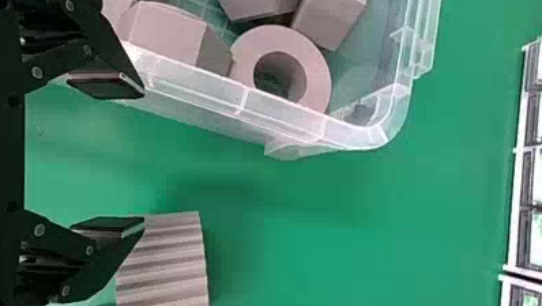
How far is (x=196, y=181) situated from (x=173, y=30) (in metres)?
0.141

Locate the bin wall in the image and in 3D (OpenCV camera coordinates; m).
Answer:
[240,105], at (-0.017, -0.026, 0.162)

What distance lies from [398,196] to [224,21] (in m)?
0.279

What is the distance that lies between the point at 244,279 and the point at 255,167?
0.361ft

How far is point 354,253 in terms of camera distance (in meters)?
0.324

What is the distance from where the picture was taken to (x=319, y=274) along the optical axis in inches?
12.16

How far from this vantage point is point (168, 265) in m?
0.178

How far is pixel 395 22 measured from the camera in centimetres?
21.1

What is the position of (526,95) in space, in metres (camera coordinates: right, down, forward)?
(0.363, -0.081, 0.414)

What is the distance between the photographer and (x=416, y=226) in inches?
13.83

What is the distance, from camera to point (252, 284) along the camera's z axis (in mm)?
287

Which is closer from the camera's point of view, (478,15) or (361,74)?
(361,74)

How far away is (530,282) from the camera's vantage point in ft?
1.141

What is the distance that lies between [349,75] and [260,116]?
12.5 centimetres

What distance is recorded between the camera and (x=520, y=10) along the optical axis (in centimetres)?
45.0

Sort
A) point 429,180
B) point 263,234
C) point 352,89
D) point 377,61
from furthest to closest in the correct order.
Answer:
point 429,180
point 263,234
point 352,89
point 377,61

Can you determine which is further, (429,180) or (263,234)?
(429,180)

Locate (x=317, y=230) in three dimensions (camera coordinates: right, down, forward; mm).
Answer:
(50, 83, 314)
